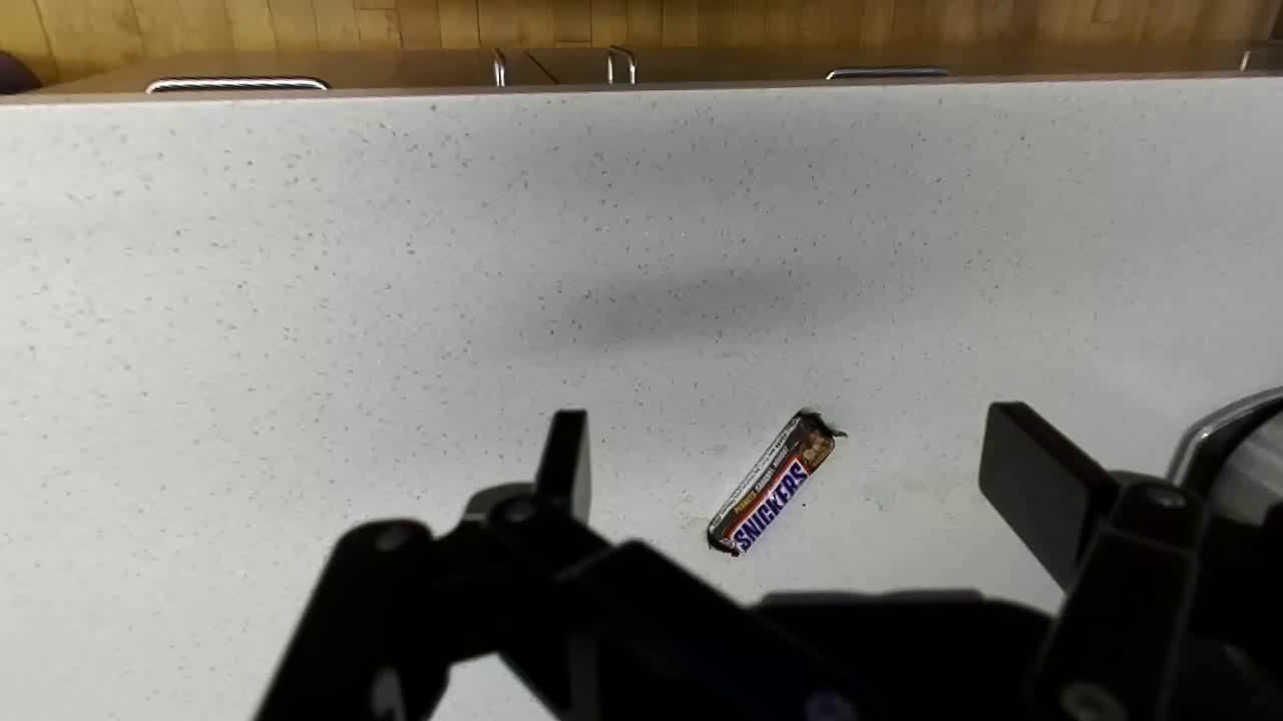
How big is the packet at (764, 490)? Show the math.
Physical size ≈ 12.0 cm
Opposite edges: (716, 548), (824, 420)
Apparent size = √((824 - 716)² + (548 - 420)²) = 167 px
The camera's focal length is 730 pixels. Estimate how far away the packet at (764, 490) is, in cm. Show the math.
Depth = focal length × physical size / apparent size = 730 × 12.0 / 167 = 52.5 cm
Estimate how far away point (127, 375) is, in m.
0.386
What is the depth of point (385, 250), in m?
0.389
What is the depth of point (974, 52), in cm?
133.0
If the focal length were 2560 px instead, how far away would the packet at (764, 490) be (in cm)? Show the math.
Depth = focal length × physical size / apparent size = 2560 × 12.0 / 167 = 184.0 cm
